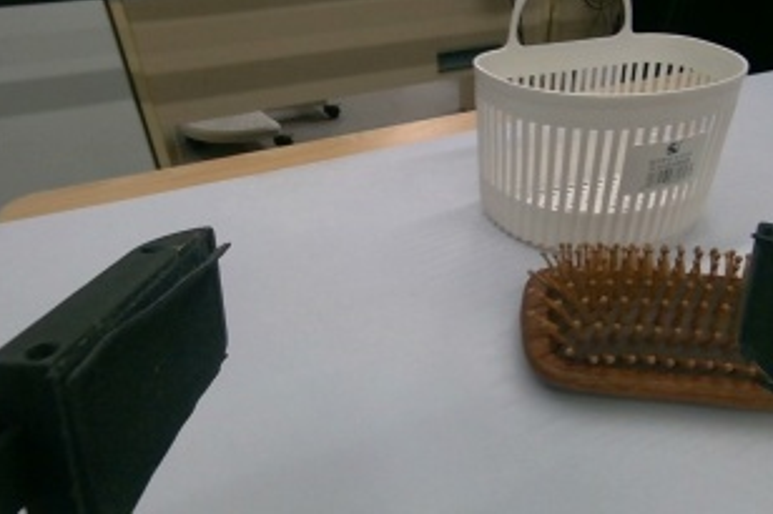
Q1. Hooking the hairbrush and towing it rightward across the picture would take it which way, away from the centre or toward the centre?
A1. away from the centre

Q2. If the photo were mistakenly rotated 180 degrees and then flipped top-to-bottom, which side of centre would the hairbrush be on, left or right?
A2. left

